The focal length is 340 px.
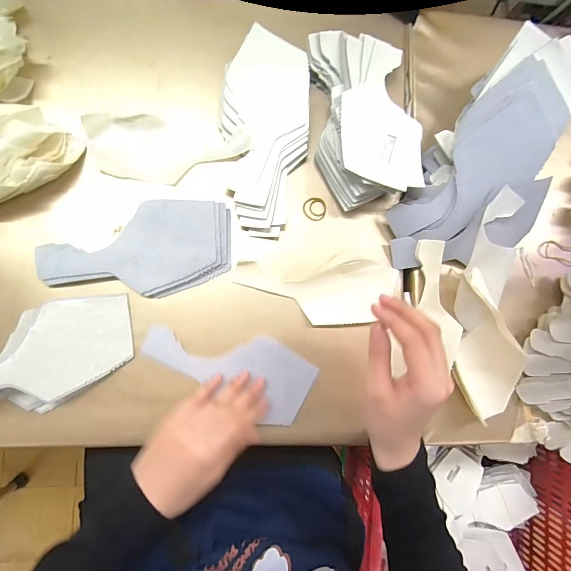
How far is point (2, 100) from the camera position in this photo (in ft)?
1.154

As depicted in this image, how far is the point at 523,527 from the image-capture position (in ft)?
2.373

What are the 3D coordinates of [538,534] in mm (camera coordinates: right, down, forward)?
(511, 502, 689)

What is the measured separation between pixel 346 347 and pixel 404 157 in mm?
214

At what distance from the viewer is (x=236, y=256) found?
37.9 cm

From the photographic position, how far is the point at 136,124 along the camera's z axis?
1.210 ft

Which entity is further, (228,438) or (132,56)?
(132,56)

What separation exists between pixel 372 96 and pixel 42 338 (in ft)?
1.383

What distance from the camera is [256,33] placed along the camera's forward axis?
37.2 centimetres

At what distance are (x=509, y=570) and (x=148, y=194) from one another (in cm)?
90.8

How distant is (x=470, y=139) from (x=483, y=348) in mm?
228

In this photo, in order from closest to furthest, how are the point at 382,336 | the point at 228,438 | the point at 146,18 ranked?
the point at 382,336, the point at 228,438, the point at 146,18

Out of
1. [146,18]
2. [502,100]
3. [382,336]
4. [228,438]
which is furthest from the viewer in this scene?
[146,18]

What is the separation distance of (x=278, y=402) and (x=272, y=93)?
337mm

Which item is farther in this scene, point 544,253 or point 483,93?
point 544,253

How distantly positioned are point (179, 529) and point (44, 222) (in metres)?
0.347

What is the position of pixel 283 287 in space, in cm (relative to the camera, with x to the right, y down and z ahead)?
(-0.2, 0.3, 38.2)

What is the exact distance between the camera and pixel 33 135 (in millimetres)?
327

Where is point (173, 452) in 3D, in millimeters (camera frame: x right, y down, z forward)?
(-100, 149, 305)

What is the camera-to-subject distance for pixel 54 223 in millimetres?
359

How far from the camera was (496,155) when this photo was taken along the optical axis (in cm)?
35.3

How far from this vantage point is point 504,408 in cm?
39.8
